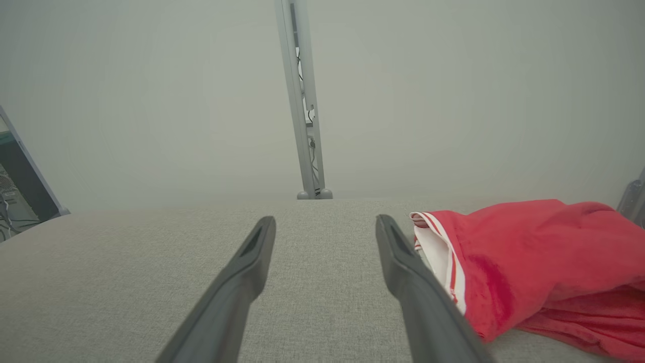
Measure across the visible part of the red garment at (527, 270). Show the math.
Real size ≈ 12.5 cm
Edges: (527, 201), (527, 330)
Apparent size = 330 - 201 = 129 px
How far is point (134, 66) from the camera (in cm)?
63.3
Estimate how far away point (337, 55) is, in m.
0.615
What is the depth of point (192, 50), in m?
0.615
